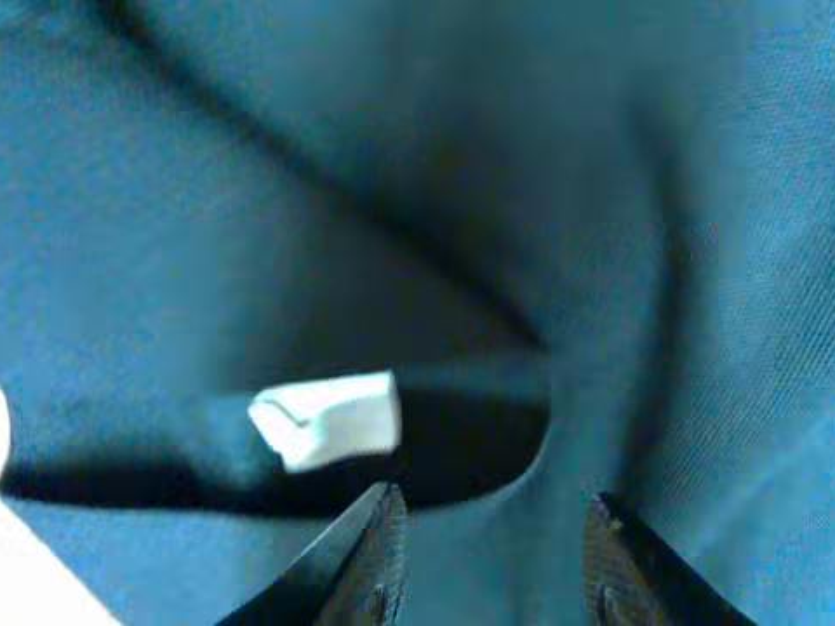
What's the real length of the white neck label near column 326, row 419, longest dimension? Maybe 1.3 inches.
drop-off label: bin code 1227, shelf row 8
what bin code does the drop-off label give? the bin code is 1227.
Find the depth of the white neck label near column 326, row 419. 5.1 inches or so.
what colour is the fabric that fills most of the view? blue, a bit teal
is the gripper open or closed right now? it's open
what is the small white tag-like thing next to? it's next to a dark opening or fold in the fabric.
